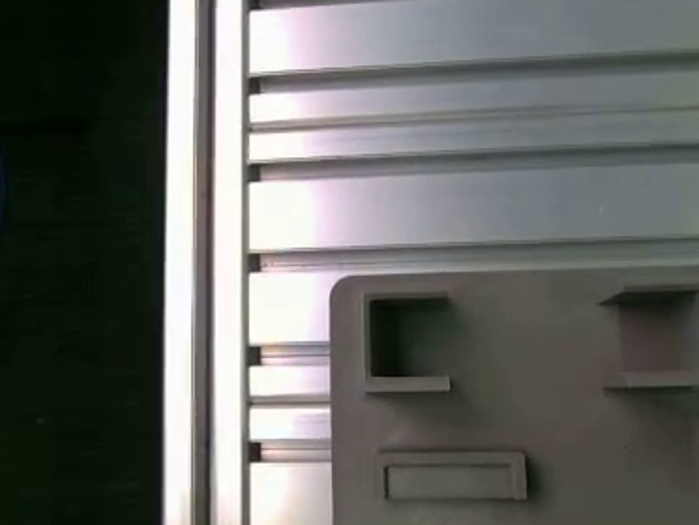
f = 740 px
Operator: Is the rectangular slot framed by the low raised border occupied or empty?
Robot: The slot appears to be empty.
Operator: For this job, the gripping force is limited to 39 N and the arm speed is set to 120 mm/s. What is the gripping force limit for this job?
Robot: The gripping force is limited to 39 N.
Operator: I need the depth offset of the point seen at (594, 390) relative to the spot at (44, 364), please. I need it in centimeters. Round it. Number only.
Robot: -91
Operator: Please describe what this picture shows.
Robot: The picture shows part of a grey plate with raised brackets and a low rectangular frame, resting on a grooved, silver-coloured surface beside a dark area.
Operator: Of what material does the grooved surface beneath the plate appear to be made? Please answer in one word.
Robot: Metal
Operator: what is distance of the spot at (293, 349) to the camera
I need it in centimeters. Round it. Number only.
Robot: 31
